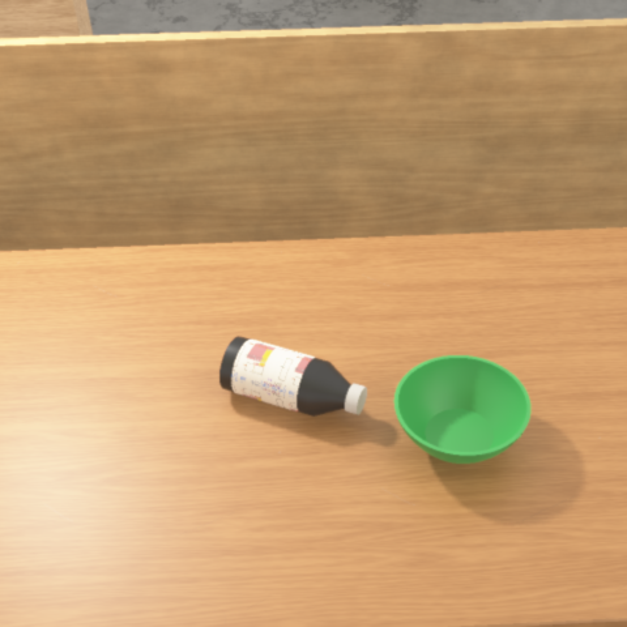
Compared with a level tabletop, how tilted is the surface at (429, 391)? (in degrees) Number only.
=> 55
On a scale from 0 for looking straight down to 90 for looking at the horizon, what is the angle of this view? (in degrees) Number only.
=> 48
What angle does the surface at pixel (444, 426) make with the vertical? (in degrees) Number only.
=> 90
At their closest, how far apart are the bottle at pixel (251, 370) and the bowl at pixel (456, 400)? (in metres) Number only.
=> 0.036
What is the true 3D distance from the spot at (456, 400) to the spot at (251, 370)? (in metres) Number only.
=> 0.219
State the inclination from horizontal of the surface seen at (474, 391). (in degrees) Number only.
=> 53
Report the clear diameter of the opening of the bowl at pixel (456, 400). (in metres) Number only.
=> 0.129
